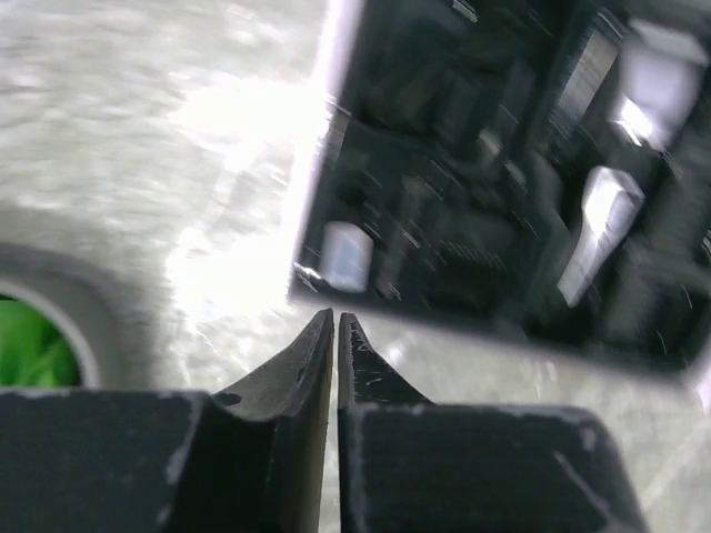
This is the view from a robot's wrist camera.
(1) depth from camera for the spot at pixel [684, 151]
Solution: 229 millimetres from the camera.
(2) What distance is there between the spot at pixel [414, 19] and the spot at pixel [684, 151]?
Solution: The distance is about 160 millimetres.
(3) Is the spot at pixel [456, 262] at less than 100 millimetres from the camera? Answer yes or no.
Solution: no
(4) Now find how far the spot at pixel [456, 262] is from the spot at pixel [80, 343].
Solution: About 225 millimetres apart.
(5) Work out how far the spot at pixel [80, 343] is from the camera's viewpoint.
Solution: 253 millimetres.
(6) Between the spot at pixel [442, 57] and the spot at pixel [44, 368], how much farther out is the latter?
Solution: About 34 millimetres further away.
